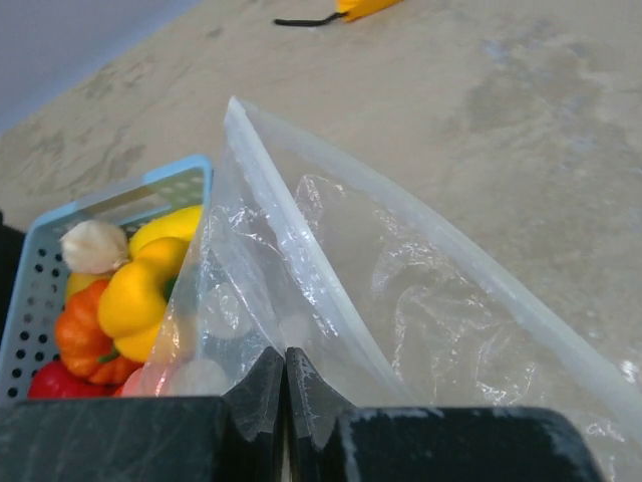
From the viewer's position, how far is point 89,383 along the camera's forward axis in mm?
314

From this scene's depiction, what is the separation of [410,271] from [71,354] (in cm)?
24.4

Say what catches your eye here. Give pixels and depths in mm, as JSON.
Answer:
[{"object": "whitish zipper", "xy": [485, 268], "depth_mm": 261}]

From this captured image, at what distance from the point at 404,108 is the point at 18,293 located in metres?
0.347

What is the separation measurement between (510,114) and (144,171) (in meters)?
0.354

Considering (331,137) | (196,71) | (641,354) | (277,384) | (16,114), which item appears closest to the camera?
(277,384)

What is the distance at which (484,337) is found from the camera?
0.799 feet

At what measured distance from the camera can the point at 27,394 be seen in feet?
1.087

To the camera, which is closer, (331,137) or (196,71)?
(331,137)

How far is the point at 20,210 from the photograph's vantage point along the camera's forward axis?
55.5 centimetres

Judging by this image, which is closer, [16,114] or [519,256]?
[519,256]

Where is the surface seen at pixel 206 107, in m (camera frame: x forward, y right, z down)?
(0.445, -0.119, -0.138)

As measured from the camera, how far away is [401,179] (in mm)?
316

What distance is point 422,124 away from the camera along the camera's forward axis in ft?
1.060

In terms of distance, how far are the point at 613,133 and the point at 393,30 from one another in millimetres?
187

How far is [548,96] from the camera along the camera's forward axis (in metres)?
0.289

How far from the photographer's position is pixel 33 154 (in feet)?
1.944

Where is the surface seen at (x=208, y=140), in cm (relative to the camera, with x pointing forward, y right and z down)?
(42.7, -11.3, -10.0)
